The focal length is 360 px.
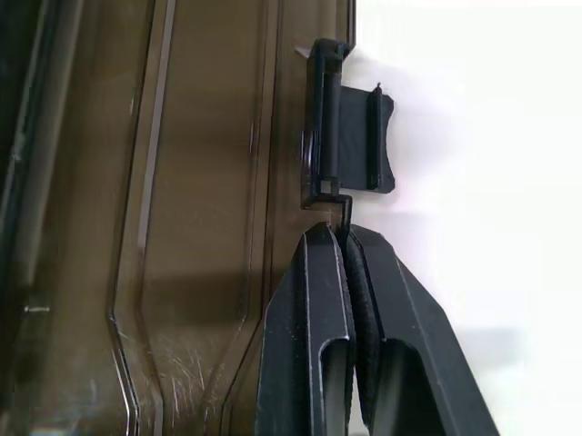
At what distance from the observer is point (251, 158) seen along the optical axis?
104mm

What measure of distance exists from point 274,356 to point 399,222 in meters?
0.077

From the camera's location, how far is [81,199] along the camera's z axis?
3.62 inches

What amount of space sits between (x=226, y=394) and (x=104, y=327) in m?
0.034

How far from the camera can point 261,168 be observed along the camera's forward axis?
4.11 inches

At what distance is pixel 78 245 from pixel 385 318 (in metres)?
0.076

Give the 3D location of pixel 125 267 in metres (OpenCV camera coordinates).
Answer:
(-0.041, 0.013, 0.090)

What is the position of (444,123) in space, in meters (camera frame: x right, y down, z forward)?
(0.058, -0.035, 0.131)

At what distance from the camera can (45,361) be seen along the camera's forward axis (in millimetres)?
82

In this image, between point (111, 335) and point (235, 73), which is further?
point (235, 73)

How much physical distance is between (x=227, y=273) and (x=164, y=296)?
0.017 metres

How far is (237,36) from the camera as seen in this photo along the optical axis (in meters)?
0.112

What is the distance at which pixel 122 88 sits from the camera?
10.2cm

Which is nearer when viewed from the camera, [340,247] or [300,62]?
[340,247]

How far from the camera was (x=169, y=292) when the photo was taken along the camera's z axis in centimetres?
9.0

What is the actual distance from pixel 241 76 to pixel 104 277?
0.070 metres

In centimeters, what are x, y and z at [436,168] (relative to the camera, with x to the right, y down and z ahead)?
(5.3, -1.8, 12.6)

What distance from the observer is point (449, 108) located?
0.133 metres

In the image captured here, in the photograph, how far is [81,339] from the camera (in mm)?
84

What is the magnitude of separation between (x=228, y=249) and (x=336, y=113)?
4.9 centimetres
